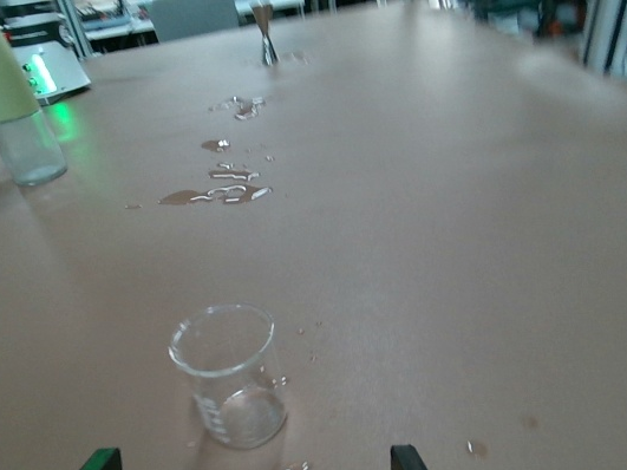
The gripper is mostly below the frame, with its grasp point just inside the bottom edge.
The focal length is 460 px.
The forward distance from the fingertips along the gripper's pointing direction to the cup at (x=221, y=347) is 5.4 in.
Horizontally, the cup at (x=221, y=347) is offset from the gripper to the left.
